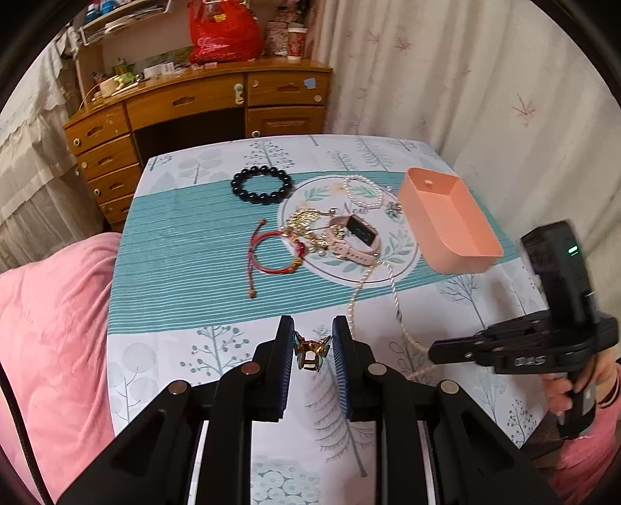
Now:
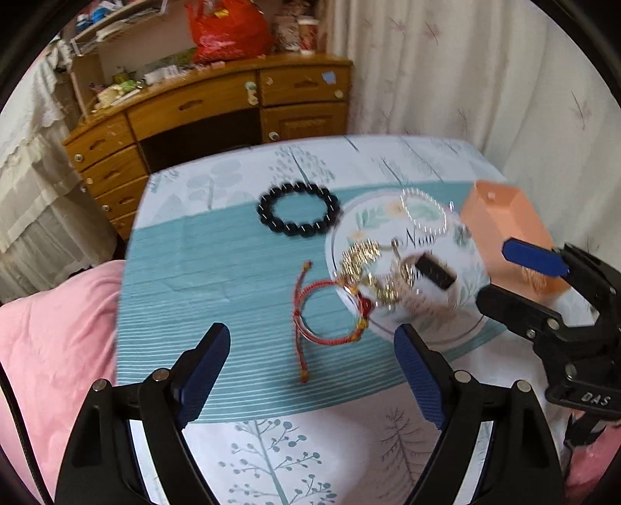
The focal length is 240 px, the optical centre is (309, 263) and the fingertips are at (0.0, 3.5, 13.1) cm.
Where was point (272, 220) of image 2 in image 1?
[241, 191]
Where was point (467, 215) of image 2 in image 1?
[402, 196]
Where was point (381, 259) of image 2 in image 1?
[319, 220]
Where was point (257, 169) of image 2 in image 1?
[235, 157]
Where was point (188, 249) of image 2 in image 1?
[177, 210]
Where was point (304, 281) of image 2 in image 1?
[259, 231]
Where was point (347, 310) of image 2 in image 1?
[288, 251]
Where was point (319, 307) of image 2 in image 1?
[267, 249]
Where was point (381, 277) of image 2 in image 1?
[317, 232]
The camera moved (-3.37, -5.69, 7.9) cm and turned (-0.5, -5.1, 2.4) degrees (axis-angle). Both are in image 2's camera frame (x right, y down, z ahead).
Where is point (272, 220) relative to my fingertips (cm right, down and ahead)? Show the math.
In image 1: (241, 191)
Lens distortion: too large to triangulate
Depth ≈ 25.1 cm
Right of the camera = (x - centre x) · depth / focal length = (272 - 309) · 25.1 / 240 = -3.9 cm
Down from the camera = (y - centre y) · depth / focal length = (220 - 263) · 25.1 / 240 = -4.5 cm
Offset = (right, down, depth) - fingertips = (-3.9, -4.5, 25.1) - (0.0, 3.5, 13.1) = (-3.9, -8.0, 12.0) cm
If I closed now, would that point be between the fingertips? no
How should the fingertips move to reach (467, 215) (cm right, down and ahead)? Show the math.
In image 1: (402, 196)
Lens distortion: too large to triangulate
Depth ≈ 26.2 cm
Right of the camera ≈ 21.0 cm
Down from the camera ≈ -6.3 cm
Offset = (right, down, depth) - fingertips = (21.0, -6.3, 26.2) - (0.0, 3.5, 13.1) = (21.0, -9.8, 13.1) cm
If I closed now, would that point be between the fingertips? no
